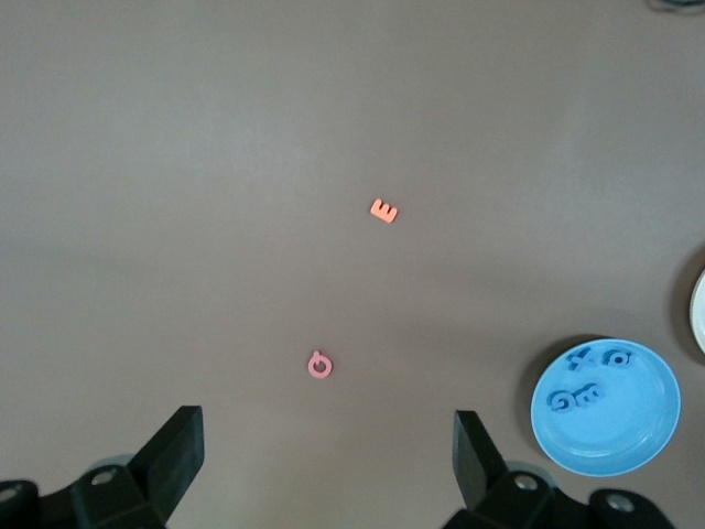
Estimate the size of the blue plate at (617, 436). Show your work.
Actual span ~ 19.5 cm
Opposite edges: (531, 407), (680, 407)
Apparent span = 680 - 531 = 149 px
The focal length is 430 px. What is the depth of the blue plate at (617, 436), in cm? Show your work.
Depth = focal length * actual span / apparent span = 430 * 19.5 / 149 = 56.3 cm
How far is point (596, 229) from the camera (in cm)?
56.1
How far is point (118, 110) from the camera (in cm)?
55.8
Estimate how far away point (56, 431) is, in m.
0.630
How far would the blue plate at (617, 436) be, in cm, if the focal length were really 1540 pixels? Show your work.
Depth = focal length * actual span / apparent span = 1540 * 19.5 / 149 = 201.5 cm
